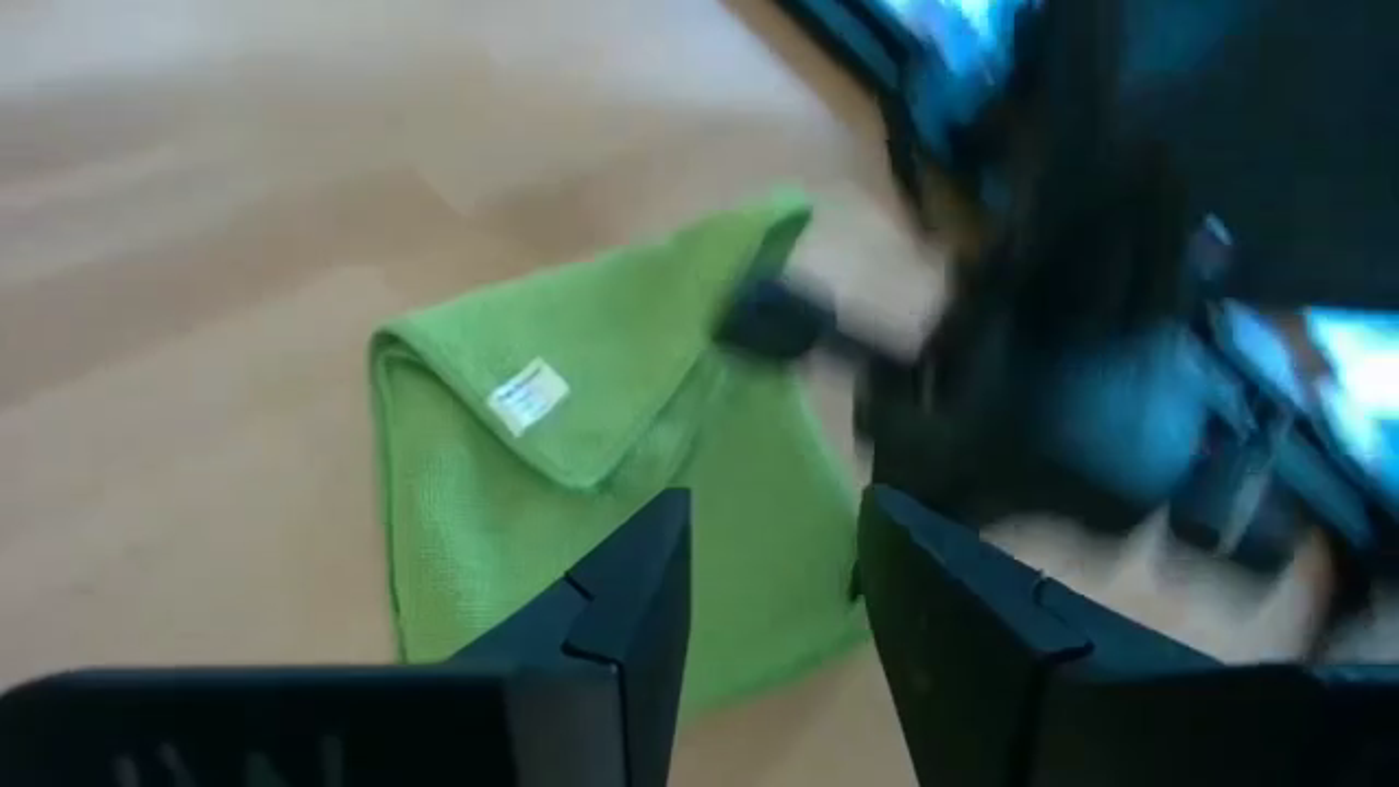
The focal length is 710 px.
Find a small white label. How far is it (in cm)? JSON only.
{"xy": [532, 392], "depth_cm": 31.1}
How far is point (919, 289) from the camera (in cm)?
43.5
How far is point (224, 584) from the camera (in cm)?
25.0
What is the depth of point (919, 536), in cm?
8.6
